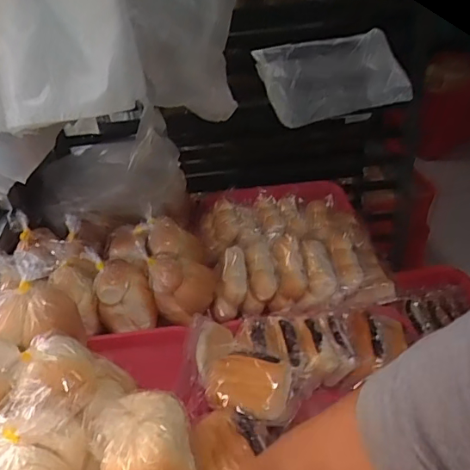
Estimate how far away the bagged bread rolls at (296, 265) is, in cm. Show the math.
Edges: (212, 306), (394, 286)
Physical size ≈ 30.9 cm
Size in pixels = √((394 − 212)² + (306 − 286)²) = 183 px
Focal length ≈ 500 px
Distance = focal length × physical size ÷ size in pixels = 500 × 30.9 ÷ 183 = 84.4 cm
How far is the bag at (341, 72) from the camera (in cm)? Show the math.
Edges: (266, 93), (403, 69)
Physical size ≈ 26.2 cm
Size in pixels = √((403 − 266)² + (93 − 69)²) = 139 px
Distance = focal length × physical size ÷ size in pixels = 500 × 26.2 ÷ 139 = 94.2 cm
